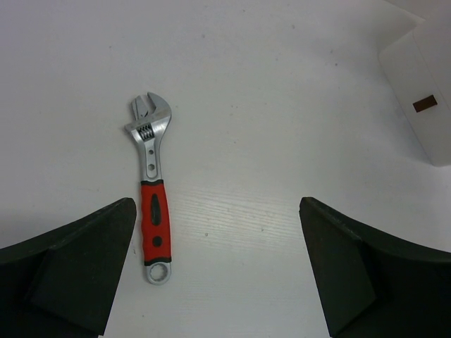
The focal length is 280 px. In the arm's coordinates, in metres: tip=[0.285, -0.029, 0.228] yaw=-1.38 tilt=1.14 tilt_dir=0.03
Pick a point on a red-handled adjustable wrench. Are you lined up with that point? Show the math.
Red-handled adjustable wrench: at (152, 116)
Going straight down, the gripper lands at: (167, 222)
Gap right in the image ≈ -0.027 m
Gap up in the image ≈ 0.140 m
Image right, in the arm's axes = (cos(yaw), sin(yaw)) = (cos(-1.38), sin(-1.38)) = (0.190, -0.982)
Image up, in the arm's axes = (-sin(yaw), cos(yaw)) = (0.982, 0.190)
Move = gap right × image right + gap up × image up = -0.027 × (0.190, -0.982) + 0.140 × (0.982, 0.190) = (0.132, 0.053) m
New position = tip + move = (0.285, -0.029) + (0.132, 0.053) = (0.417, 0.024) m
Length of the move = √(0.132² + 0.053²) = 0.142 m
Lined up (within 0.02 m)? 0.142 ≥ 0.02, so no
